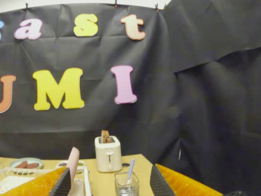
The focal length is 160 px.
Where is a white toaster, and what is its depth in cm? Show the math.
Position in the image: (108, 154)
Endpoints: (95, 154), (120, 153)
Apparent span = √((120 - 95)² + (154 - 153)²) = 25 px
Real span ≈ 12.1 cm
Depth = focal length · real span / apparent span = 160 · 12.1 / 25 = 77.4 cm
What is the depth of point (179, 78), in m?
1.135
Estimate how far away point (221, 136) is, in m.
0.728
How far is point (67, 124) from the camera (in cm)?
105.6
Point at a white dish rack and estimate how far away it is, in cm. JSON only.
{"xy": [4, 178], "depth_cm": 53.5}
